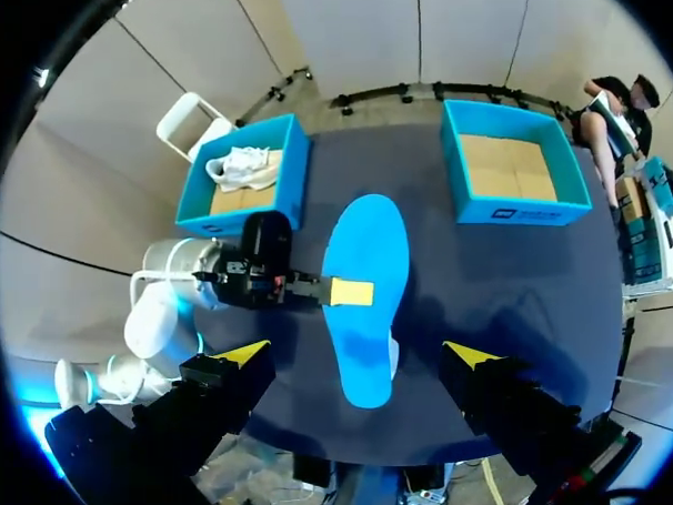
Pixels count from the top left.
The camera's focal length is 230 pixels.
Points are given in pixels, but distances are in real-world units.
The spot at (363, 251) and the spot at (275, 282) are 9.5 cm apart.
Between the spot at (400, 125) and the spot at (378, 122), the nearer to the camera turns out to be the spot at (400, 125).
Measured from the camera, the spot at (275, 282) is 23.4 cm away.
The distance between the camera and the spot at (363, 251) comes out to 23.5 cm.
The spot at (339, 244) lies at a distance from the spot at (400, 125) of about 57.6 cm.
